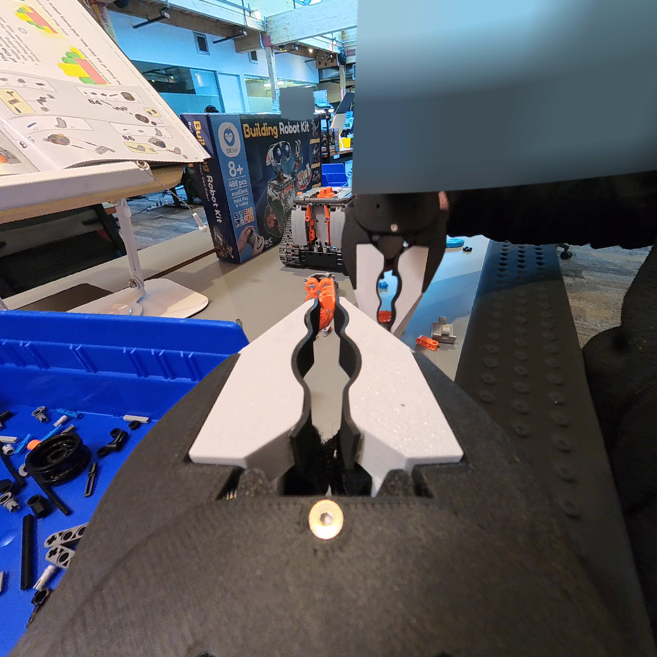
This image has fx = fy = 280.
<question>what depth is the spot at pixel (588, 489) at
(Unit: mm)</question>
<answer>163</answer>
<question>depth from camera for the spot at pixel (323, 147)
(Unit: mm)</question>
<answer>3013</answer>
<question>Please tell me whether the spot at pixel (319, 168) or the spot at pixel (549, 490) is farther from the camera.</question>
<answer>spot at pixel (319, 168)</answer>
